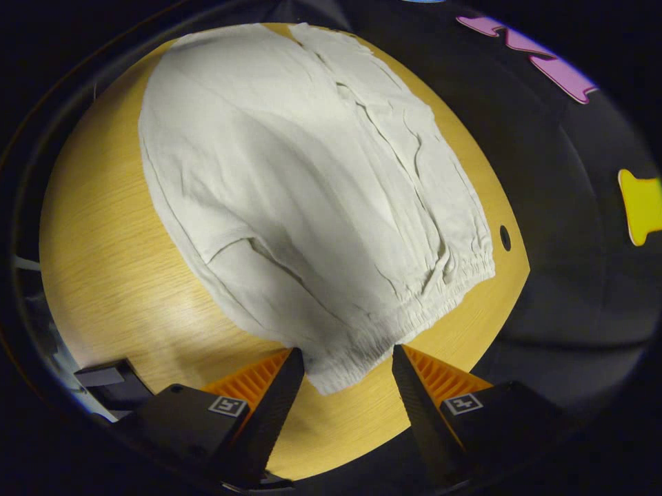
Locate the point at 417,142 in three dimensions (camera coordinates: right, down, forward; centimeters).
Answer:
(11.0, -15.5, 23.9)

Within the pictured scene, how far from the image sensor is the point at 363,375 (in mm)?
142

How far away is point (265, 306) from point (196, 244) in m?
0.06

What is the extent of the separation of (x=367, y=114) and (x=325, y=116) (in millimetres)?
66

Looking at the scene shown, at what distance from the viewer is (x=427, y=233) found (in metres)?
0.19

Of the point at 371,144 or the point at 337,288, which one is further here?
the point at 371,144

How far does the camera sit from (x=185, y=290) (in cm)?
11.3

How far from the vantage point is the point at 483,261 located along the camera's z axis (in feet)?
0.72

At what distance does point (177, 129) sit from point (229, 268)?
13.7 centimetres

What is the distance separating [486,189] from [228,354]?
46.4 cm

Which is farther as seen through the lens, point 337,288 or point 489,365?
point 489,365

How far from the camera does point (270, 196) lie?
14.0cm

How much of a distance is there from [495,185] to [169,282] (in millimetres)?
553

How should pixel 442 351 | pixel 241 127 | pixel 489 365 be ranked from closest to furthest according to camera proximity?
pixel 241 127
pixel 442 351
pixel 489 365

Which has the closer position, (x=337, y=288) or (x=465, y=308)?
(x=337, y=288)

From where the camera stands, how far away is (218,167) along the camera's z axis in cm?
13.0

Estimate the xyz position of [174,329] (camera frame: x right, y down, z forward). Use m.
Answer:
(-0.099, 0.057, 0.104)

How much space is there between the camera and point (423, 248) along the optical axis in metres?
0.18

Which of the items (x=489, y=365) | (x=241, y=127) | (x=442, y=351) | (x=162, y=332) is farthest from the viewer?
(x=489, y=365)

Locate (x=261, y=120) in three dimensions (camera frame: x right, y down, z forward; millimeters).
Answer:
(-59, -122, 150)

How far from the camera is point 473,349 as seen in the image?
0.22 m

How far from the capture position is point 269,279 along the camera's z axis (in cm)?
13.1

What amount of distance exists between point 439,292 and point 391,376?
0.10 m
